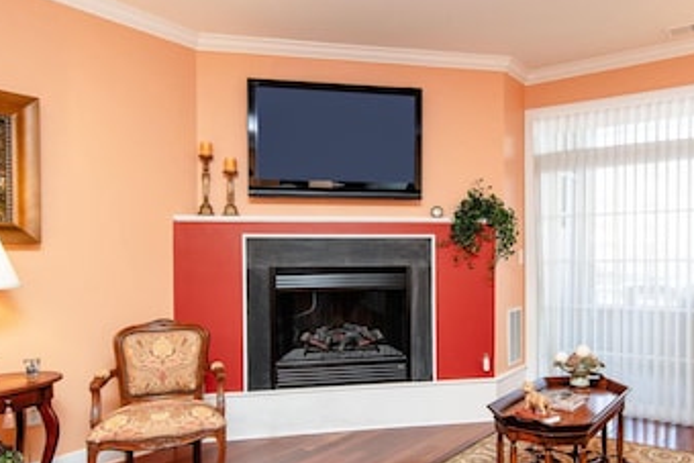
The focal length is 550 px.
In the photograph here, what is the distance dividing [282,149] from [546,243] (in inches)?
88.4

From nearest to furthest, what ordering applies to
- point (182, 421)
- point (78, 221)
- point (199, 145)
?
point (182, 421) → point (78, 221) → point (199, 145)

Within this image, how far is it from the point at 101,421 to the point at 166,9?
2.48m

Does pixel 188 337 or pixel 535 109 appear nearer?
pixel 188 337

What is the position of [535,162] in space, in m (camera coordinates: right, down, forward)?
(1.61, -0.58, 4.57)

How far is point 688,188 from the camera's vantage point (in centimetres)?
379

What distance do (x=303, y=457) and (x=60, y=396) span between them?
1.44 m

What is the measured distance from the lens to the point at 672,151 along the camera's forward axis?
12.7 feet

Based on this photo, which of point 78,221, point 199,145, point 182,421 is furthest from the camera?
point 199,145

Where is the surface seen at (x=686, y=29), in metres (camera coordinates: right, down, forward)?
(2.32, -1.36, 3.61)

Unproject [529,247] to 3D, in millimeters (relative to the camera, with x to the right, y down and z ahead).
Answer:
(1566, 147, 4553)

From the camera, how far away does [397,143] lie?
4.18 meters

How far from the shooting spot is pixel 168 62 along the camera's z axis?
13.0 ft

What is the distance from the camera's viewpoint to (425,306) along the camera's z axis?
4.10 m

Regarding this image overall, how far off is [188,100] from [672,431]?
412 centimetres

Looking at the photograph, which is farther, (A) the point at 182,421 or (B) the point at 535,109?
(B) the point at 535,109

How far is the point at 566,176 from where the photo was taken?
14.4 feet

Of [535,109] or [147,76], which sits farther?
[535,109]

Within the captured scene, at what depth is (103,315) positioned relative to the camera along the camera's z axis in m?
3.54

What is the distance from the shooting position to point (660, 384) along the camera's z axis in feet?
12.7

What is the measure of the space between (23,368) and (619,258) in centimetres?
400

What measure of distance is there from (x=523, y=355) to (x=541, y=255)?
0.87 metres

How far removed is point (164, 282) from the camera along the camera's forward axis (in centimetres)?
391
